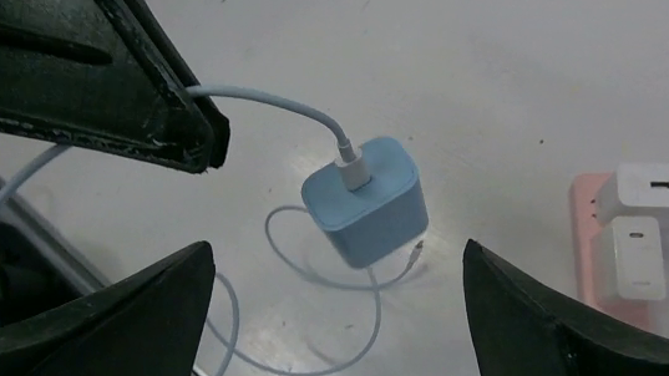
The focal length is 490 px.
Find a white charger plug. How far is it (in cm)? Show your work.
Location: (659, 191)
Endpoints: (650, 215), (652, 163)
Size in pixels = √((652 − 650)² + (215 − 163)²) = 52 px
Physical size ≈ 3.6 cm
Depth = focal length × physical size / size in pixels = 490 × 3.6 / 52 = 33.9 cm
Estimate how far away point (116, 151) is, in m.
0.130
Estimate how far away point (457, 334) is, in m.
0.402
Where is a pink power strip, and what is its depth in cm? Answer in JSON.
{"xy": [632, 313], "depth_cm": 35.6}
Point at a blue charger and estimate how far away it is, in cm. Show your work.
Location: (369, 222)
Endpoints: (323, 230), (417, 173)
Size in pixels = √((417 − 323)² + (230 − 173)²) = 110 px
Physical size ≈ 3.9 cm
Depth = focal length × physical size / size in pixels = 490 × 3.9 / 110 = 17.4 cm
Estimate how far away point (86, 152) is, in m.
0.530
